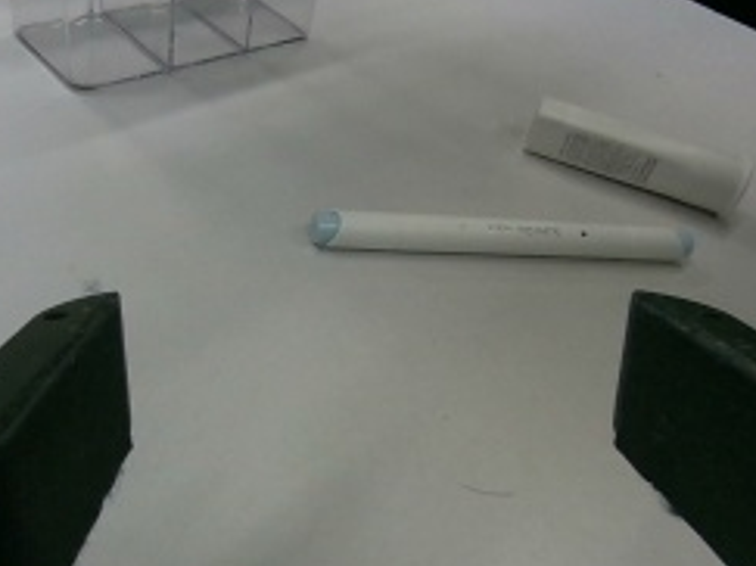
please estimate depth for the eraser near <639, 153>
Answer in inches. 11.0
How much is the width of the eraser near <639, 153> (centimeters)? 2.3
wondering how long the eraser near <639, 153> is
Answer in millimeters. 89
